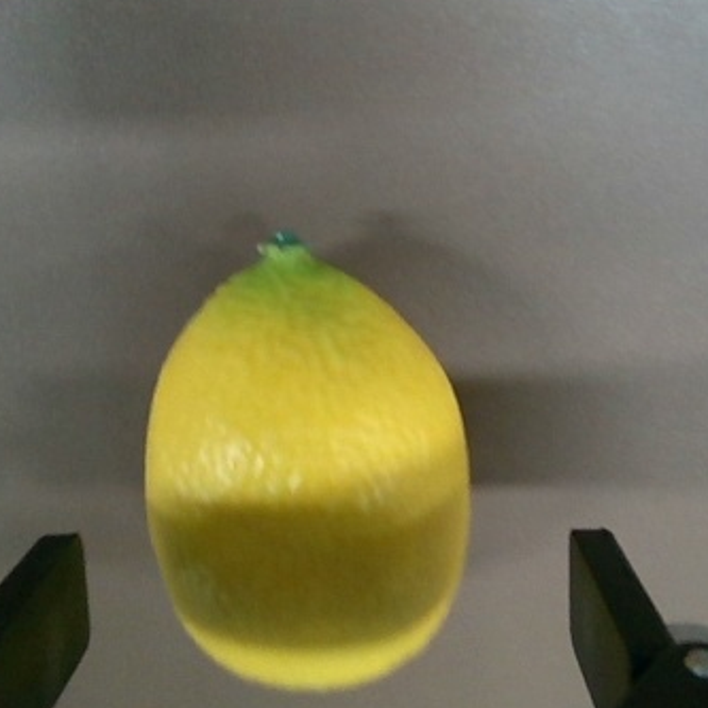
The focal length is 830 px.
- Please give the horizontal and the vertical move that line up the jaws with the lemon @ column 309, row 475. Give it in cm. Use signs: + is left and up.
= [0.2, 2.1]
